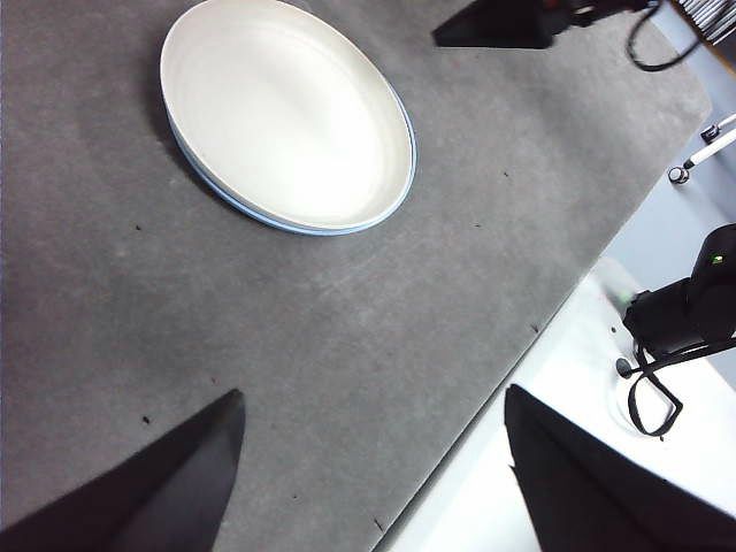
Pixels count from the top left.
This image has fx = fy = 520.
- the white plate at [286, 109] z distance from camera: 43.3 centimetres
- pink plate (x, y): pink plate not visible
